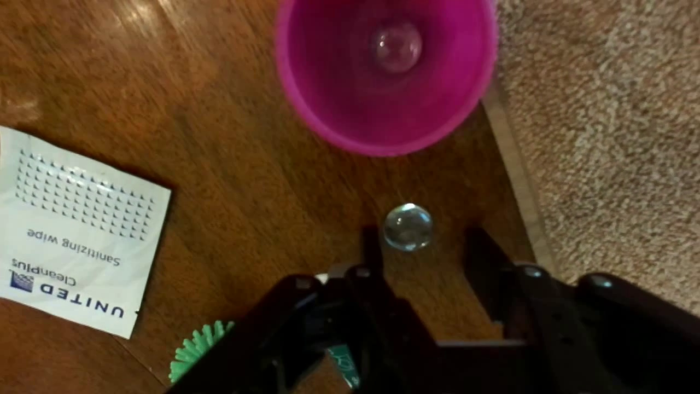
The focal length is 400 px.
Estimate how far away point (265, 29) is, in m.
0.136
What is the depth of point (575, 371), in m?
0.076
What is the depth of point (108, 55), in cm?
14.0
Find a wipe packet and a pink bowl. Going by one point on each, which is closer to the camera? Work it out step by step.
Wipe packet: pixel (82, 235), depth ≈ 16.5 cm
Pink bowl: pixel (383, 123), depth ≈ 13.1 cm
Comparison: 13.1 < 16.5
Answer: pink bowl
